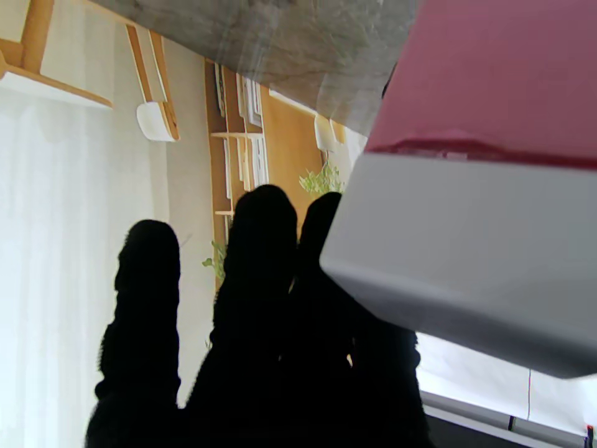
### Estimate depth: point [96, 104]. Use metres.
0.365 metres

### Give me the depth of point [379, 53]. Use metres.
0.417 metres

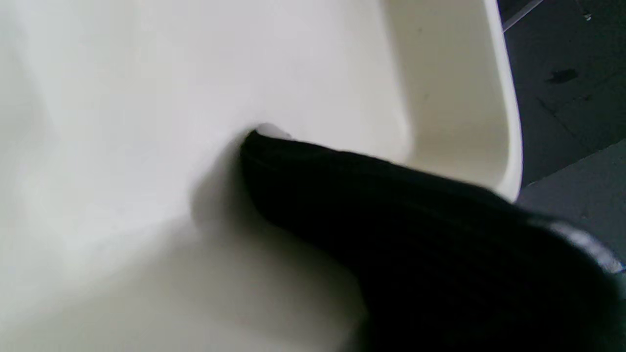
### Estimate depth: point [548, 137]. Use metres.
1.834 metres

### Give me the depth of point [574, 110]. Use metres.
1.743 metres

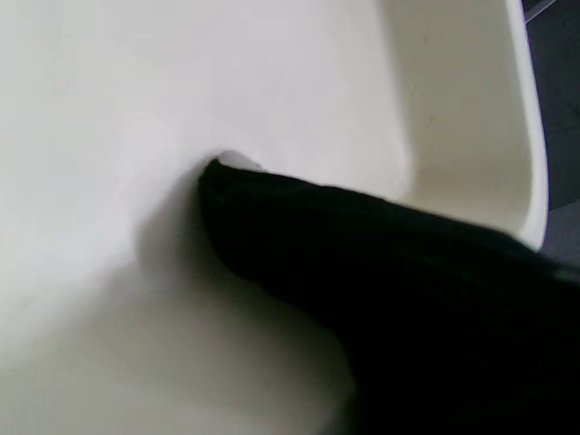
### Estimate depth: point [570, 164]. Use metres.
1.897 metres

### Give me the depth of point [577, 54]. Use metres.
1.850 metres

